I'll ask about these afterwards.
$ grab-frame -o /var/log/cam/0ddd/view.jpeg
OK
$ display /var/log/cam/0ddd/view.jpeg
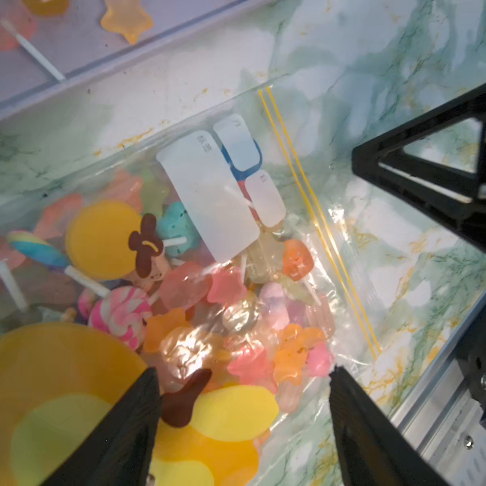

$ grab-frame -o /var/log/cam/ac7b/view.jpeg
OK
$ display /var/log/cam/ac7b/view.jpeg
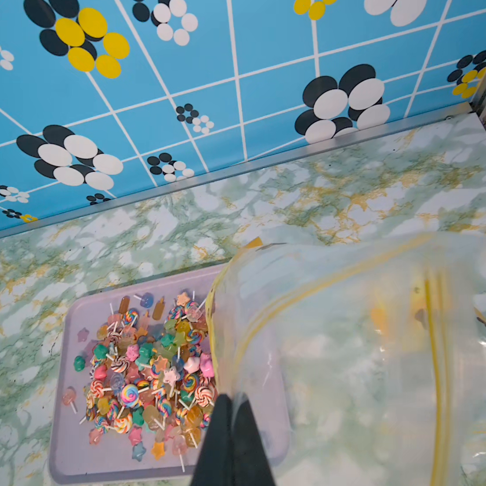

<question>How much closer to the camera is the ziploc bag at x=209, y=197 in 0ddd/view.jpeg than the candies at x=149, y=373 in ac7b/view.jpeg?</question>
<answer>293 mm</answer>
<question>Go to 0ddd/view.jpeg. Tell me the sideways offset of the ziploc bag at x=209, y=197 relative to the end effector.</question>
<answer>Left: 15 mm</answer>
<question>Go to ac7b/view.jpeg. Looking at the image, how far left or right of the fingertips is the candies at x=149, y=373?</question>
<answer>Left: 106 mm</answer>
